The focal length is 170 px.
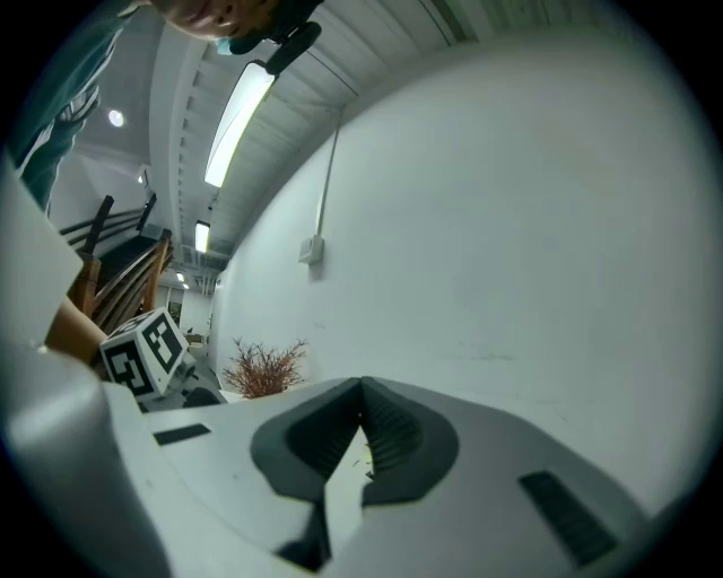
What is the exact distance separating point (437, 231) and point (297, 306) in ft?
1.753

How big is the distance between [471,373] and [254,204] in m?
2.710

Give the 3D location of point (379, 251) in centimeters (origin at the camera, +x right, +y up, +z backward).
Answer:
(4.1, 10.0, -41.4)

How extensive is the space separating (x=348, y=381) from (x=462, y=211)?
1.158 feet

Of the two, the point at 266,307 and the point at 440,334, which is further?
the point at 266,307

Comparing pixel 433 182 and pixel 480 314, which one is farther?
pixel 433 182

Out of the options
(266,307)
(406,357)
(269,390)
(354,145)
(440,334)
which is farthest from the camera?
(266,307)

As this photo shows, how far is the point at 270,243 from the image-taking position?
1.045 metres

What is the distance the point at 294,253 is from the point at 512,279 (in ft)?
2.534

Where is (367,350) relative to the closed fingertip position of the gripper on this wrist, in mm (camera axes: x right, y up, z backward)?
(19, -83, -274)

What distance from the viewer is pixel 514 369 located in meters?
0.192

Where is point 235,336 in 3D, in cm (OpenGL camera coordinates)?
(-118.1, -42.2, -134.8)

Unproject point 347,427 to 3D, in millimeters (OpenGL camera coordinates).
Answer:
(-9, -80, -85)

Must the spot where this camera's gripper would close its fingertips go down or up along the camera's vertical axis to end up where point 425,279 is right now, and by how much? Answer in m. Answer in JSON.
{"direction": "up", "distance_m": 0.077}

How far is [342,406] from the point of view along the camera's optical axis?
0.275ft

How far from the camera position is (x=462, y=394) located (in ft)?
0.765

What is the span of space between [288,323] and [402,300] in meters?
0.502

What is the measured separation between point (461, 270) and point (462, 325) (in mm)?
97

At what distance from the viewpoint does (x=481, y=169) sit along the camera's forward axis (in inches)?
10.56

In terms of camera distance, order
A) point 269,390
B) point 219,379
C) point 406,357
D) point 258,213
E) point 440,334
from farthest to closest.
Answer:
point 219,379 > point 258,213 > point 269,390 > point 406,357 > point 440,334

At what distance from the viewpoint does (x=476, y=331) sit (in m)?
0.244

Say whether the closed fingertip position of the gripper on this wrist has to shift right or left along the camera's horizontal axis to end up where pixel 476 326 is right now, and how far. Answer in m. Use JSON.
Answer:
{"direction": "right", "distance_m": 0.193}

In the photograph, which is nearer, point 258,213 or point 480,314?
point 480,314

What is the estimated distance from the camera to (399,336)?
0.335m

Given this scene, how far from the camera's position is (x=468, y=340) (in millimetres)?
249

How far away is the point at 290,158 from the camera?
1.338 meters

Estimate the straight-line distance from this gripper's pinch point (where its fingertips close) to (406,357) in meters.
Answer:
0.242
